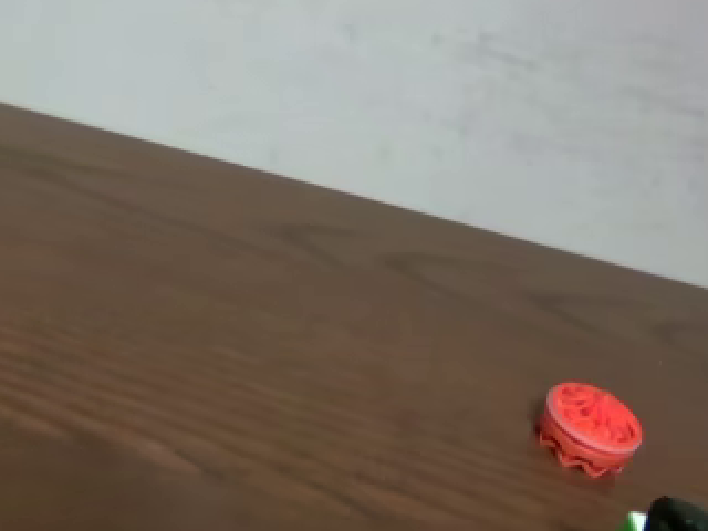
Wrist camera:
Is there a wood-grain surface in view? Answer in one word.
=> Yes
What distance separates the orange round toy @ (589, 428) from the camera, in cm? Tell me briefly.
=> Close to 38.9 cm.
does the spot at (631, 346) exceed 80 cm in distance from the camera
(yes/no)
=> No
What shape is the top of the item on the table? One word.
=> Round
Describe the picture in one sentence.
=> A small red object with a patterned top and a wavy lower edge sits on a dark brown wood-grain surface in front of a pale wall, with something black and green partly visible at the bottom right.
Depth of the spot at (171, 388) from the viewer, in cm? Tell me briefly.
=> Maybe 35.9 cm.
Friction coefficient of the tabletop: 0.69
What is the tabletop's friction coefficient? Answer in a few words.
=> It is 0.69.
